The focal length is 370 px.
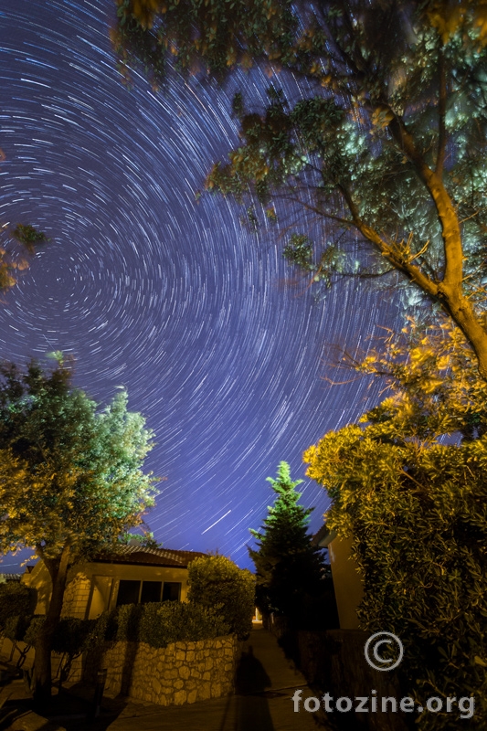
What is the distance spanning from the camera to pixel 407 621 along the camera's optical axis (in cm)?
437

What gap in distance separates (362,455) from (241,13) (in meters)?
8.43

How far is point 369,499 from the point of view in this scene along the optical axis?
5.31 m

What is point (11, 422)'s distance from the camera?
42.8 ft

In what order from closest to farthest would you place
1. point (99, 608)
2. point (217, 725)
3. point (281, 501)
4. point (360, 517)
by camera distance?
1. point (360, 517)
2. point (217, 725)
3. point (99, 608)
4. point (281, 501)

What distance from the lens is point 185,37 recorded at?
24.9 feet

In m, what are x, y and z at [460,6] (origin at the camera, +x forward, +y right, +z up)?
(3.81, 2.21, 3.65)

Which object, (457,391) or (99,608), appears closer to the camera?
(457,391)

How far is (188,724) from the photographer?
26.2 feet

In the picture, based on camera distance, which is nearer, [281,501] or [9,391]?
[9,391]

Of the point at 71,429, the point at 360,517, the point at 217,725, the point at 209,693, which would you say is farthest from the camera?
the point at 71,429

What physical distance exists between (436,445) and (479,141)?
633 centimetres

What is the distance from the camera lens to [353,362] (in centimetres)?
724

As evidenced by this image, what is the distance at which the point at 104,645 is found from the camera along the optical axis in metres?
12.8

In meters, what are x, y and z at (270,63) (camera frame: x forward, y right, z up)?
(7.72, 0.57, 6.23)

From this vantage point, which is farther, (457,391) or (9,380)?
(9,380)

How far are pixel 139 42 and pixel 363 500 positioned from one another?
10073 millimetres

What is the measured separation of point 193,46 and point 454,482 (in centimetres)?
928

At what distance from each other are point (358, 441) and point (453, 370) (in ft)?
7.62

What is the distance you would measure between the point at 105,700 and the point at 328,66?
55.1 ft

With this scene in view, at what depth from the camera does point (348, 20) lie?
269 inches

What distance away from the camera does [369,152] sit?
317 inches

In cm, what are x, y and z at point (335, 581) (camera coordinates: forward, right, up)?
(1636, 403, -944)
